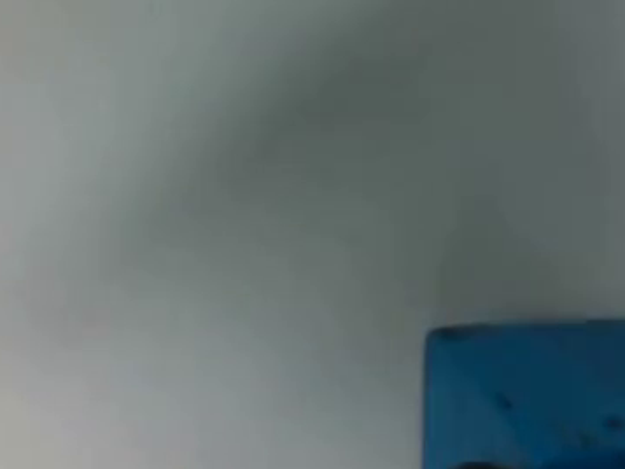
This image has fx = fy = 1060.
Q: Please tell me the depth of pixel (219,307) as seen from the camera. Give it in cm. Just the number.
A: 16.9
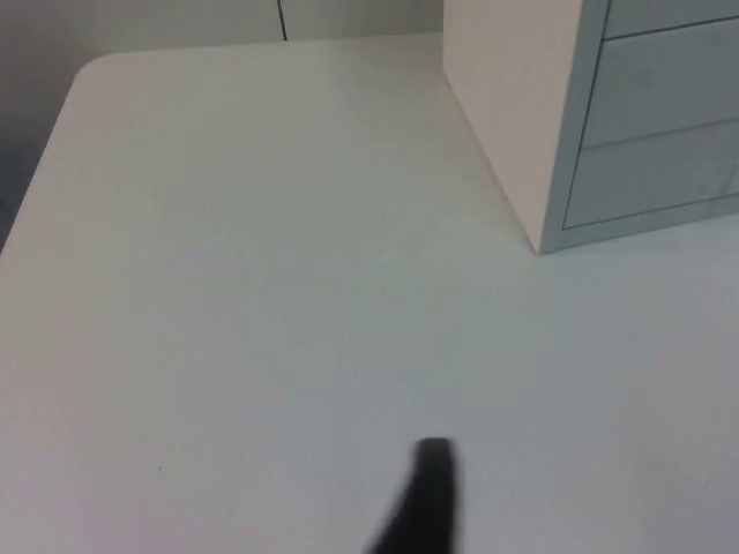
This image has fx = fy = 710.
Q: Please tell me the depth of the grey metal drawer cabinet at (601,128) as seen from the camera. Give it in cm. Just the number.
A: 44.6
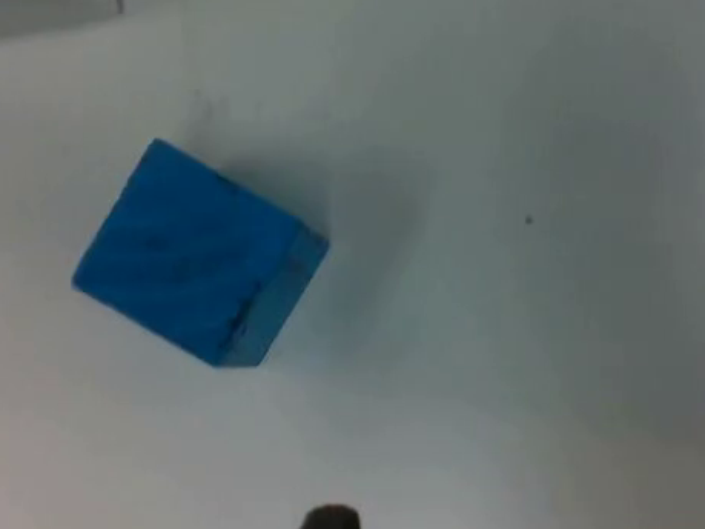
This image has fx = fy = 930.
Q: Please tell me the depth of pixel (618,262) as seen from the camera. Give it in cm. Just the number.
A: 29.7
